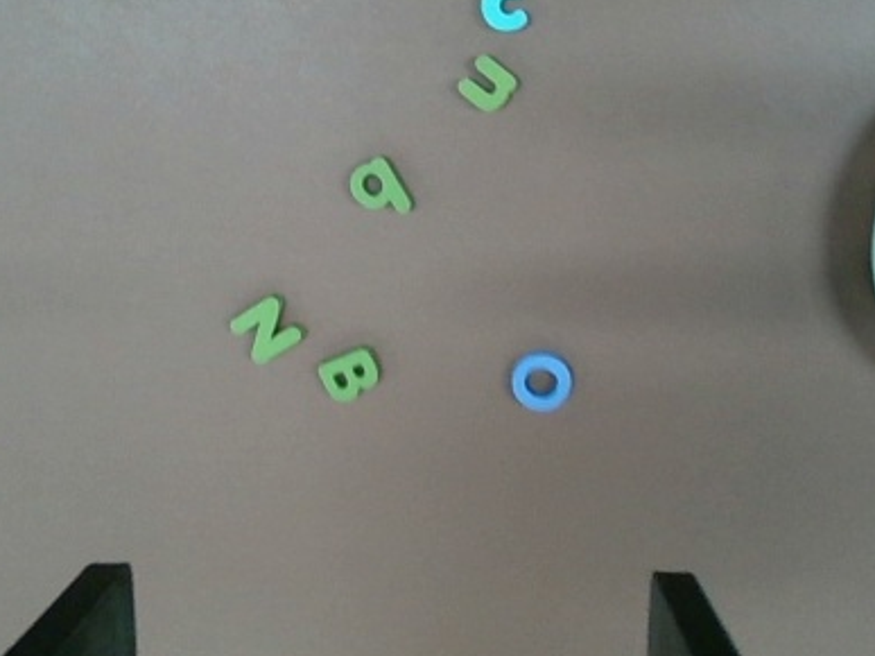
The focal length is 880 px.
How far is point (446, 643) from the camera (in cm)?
54.0
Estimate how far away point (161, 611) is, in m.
0.539
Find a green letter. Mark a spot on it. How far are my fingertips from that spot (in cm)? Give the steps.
Where the fingertips would meet: pixel (393, 614), depth ≈ 16.4 cm
Green letter: pixel (263, 317), depth ≈ 48.4 cm
Forward = object depth - fingertip depth = 48.4 - 16.4 = 32.0 cm
Right of the fingertips ≈ -9.2 cm
Down from the fingertips ≈ -4.3 cm
Straight-line distance = sqrt(forward^2 + right^2 + down^2) = sqrt(32.0^2 + (-9.2)^2 + (-4.3)^2) = 33.6 cm
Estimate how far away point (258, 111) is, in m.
0.462
